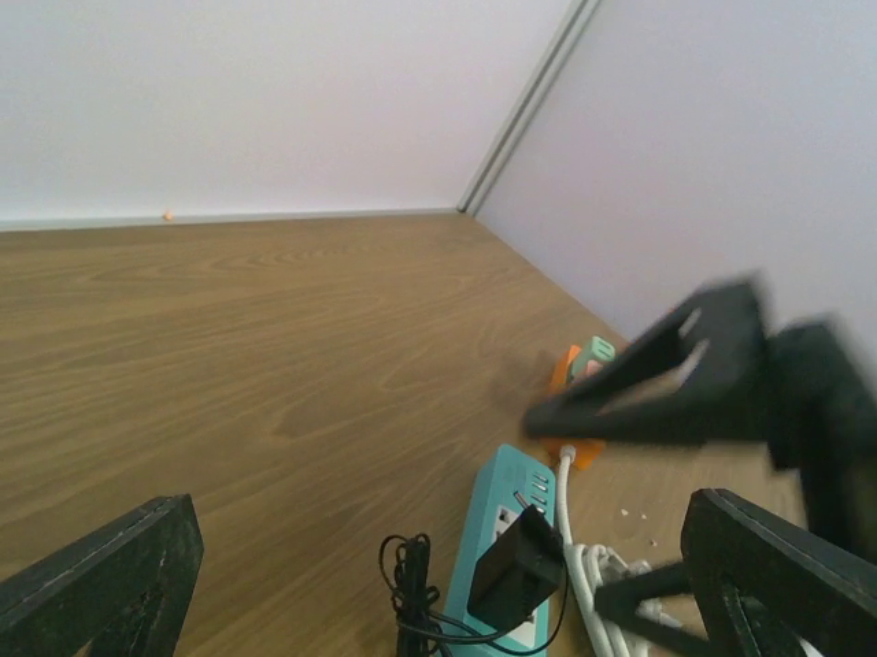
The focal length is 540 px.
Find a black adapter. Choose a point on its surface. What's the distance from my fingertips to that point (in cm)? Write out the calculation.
Where the fingertips would meet: pixel (440, 526), depth ≈ 9.5 cm
Black adapter: pixel (518, 571), depth ≈ 25.3 cm
Forward = object depth - fingertip depth = 25.3 - 9.5 = 15.8 cm
Right of the fingertips ≈ 3.8 cm
Down from the fingertips ≈ 7.8 cm
Straight-line distance = √(forward² + right² + down²) = √(15.8² + 3.8² + 7.8²) = 18.0 cm
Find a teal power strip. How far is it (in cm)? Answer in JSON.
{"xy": [513, 479], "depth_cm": 37.1}
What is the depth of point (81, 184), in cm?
41.6
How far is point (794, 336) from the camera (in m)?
0.17
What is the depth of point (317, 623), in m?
0.26
